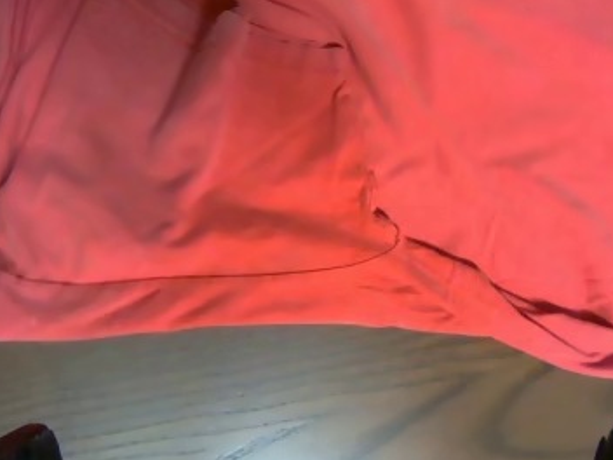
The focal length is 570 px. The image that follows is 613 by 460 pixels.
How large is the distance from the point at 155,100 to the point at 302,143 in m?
0.09

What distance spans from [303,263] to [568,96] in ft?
0.72

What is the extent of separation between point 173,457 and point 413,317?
163mm

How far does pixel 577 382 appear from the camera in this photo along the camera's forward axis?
37.2 cm

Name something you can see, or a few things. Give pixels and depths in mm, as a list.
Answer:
- shirt (432,133): 361 mm

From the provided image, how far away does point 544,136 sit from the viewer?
1.239ft

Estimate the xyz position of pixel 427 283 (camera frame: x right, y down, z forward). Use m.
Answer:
(0.076, 0.033, 0.350)

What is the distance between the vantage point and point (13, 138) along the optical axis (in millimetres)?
311

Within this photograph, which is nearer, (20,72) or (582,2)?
(20,72)

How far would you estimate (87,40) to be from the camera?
322mm

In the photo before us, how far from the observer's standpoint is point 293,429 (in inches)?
13.01

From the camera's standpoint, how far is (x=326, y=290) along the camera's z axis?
33.9 cm

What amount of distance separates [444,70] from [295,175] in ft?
0.40

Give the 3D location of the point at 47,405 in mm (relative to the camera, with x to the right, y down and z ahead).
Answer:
(-139, 94, 305)

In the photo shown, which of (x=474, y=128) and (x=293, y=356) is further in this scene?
(x=474, y=128)

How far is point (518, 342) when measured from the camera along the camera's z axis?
0.36m

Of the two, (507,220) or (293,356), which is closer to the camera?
(293,356)

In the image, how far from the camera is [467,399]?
354mm
